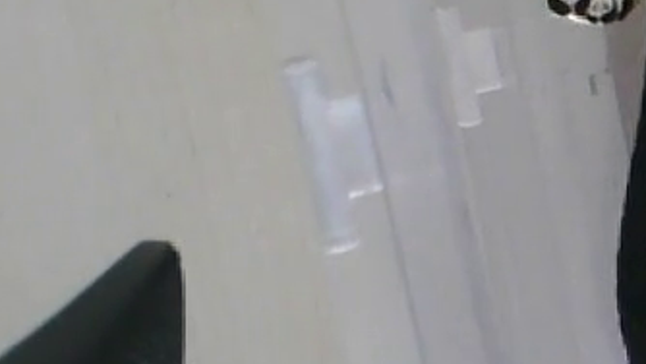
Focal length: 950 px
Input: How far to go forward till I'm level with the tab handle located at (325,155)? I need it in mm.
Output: 121
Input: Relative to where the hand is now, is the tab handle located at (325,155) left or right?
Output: left
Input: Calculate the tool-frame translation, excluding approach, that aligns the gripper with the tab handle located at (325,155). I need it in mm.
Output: left by 25 and down by 38
